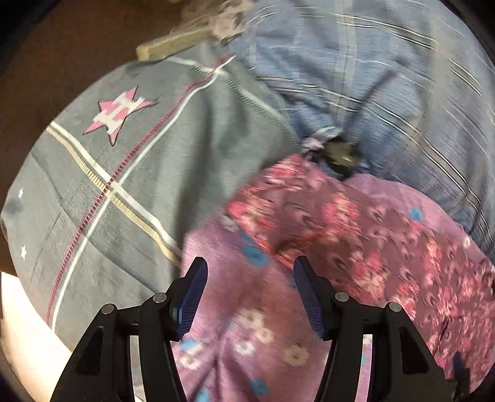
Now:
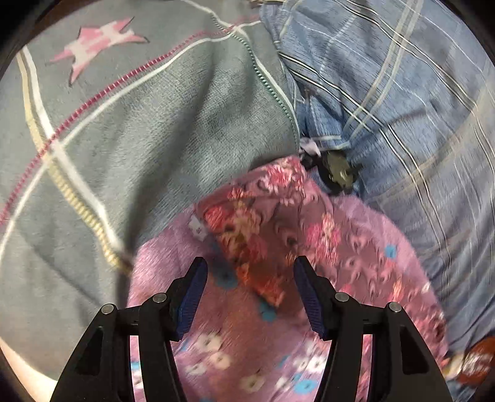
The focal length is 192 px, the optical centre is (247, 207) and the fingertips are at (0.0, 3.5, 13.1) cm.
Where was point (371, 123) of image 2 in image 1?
[351, 104]
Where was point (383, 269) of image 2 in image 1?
[412, 232]
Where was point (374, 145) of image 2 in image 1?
[363, 122]
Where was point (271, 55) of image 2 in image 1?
[251, 82]
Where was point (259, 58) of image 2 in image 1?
[243, 87]
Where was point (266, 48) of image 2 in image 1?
[245, 77]
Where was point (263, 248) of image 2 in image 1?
[282, 229]
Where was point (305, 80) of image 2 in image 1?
[286, 91]
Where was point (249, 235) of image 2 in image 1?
[270, 219]
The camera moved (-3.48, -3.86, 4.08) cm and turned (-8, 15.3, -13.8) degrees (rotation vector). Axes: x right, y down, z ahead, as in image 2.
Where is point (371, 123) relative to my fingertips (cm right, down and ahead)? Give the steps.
Same point in image 1: (351, 104)
Lens distortion: large, but it mostly cancels out here
Without the rotation = (351, 104) rotated by (8, -15.3, 13.8) degrees = (320, 103)
Disparity in x = 320 − 371 = -51 px
Pixels from centre = 320 − 247 = 73 px
Depth = (focal length × move right − pixels from centre × move ahead) ÷ disparity = (192 × (-3.48) − 73 × 4.08) ÷ (-51) = (-668.16 − 297.84) ÷ (-51) = -966 ÷ (-51) = 18.9 cm
Right of the camera ≈ 15.9 cm
Down from the camera ≈ -10.7 cm
Offset = (right, down, depth) − fingertips = (15.9, -10.7, 18.9) − (0.0, 3.5, 13.1) = (15.9, -14.2, 5.8) cm
If I closed now, would that point be between the fingertips? no
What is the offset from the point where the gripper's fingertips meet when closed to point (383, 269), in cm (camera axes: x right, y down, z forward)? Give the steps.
Same point in image 1: (412, 232)
Lens distortion: too large to triangulate
Depth by eye ≈ 22.1 cm
Right of the camera ≈ 20.3 cm
Down from the camera ≈ 9.2 cm
Offset = (right, down, depth) − fingertips = (20.3, 9.2, 22.1) − (0.0, 3.5, 13.1) = (20.3, 5.7, 9.0) cm
If I closed now, would that point be between the fingertips? no
